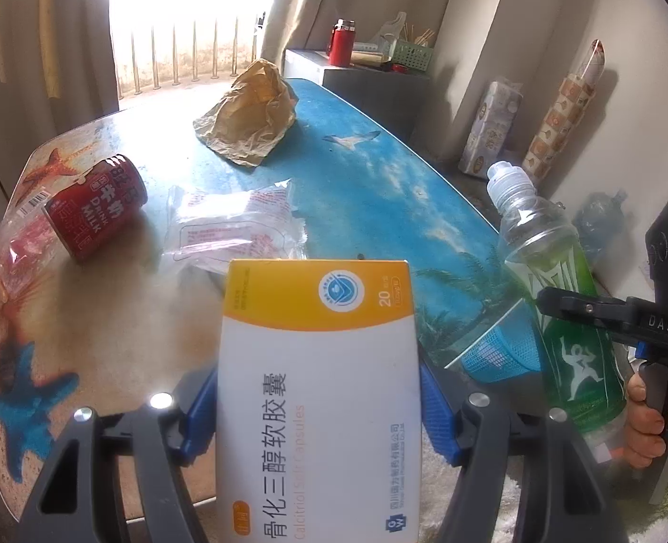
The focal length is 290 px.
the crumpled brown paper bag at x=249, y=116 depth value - 32.8 cm
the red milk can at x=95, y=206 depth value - 16.6 cm
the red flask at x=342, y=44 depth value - 79.1 cm
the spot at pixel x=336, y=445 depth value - 7.9 cm
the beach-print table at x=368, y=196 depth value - 30.3 cm
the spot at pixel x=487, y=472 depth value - 4.9 cm
